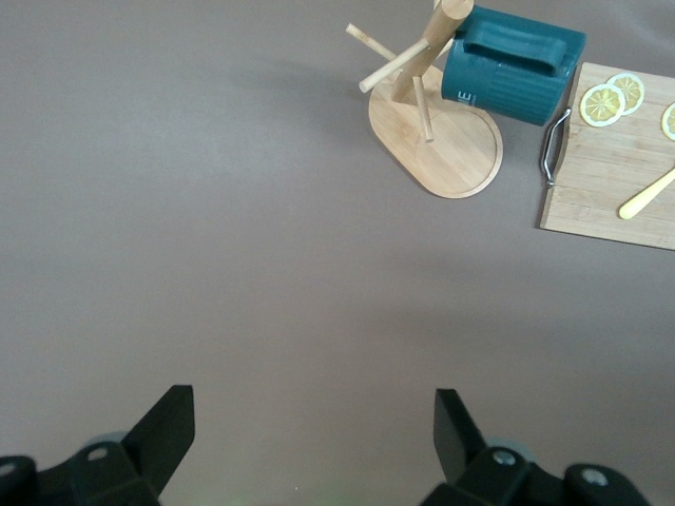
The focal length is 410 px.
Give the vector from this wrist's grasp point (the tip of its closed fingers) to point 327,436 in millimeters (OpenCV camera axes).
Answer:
(-12, 234, 507)

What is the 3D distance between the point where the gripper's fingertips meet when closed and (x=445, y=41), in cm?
33.2

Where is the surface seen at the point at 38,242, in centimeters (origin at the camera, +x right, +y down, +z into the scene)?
(-45.8, -2.2, 61.4)

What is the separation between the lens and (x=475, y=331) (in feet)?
2.12

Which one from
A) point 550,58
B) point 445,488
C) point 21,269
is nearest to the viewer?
point 445,488

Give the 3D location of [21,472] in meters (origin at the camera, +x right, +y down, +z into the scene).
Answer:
(-0.076, 0.051, 0.097)

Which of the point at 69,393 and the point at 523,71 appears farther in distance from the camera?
the point at 69,393

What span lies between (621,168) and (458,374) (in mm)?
397

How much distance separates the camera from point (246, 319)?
638 mm

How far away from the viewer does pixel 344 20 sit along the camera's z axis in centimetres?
57.3

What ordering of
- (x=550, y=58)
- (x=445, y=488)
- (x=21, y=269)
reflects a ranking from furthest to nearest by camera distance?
(x=21, y=269) → (x=550, y=58) → (x=445, y=488)

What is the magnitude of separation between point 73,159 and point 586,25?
768mm

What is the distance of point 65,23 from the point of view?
568 mm

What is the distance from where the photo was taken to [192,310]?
63.5 centimetres

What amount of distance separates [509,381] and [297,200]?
445 mm

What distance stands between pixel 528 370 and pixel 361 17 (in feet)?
1.96

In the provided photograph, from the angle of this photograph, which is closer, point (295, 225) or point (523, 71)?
point (523, 71)

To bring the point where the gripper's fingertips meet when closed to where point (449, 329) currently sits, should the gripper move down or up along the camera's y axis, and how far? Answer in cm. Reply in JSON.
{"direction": "down", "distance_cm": 5.2}

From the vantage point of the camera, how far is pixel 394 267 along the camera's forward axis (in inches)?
24.76

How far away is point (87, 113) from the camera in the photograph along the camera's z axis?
0.59 meters

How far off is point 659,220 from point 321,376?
1.872 ft

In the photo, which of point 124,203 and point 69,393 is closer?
point 124,203

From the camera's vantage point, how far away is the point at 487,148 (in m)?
0.60

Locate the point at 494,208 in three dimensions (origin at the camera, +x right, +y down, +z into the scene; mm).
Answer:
(232, -74, 617)

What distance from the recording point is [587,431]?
0.68 m

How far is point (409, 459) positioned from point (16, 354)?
25.80 inches

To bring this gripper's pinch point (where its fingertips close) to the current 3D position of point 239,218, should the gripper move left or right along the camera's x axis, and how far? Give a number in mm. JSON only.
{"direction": "left", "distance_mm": 141}
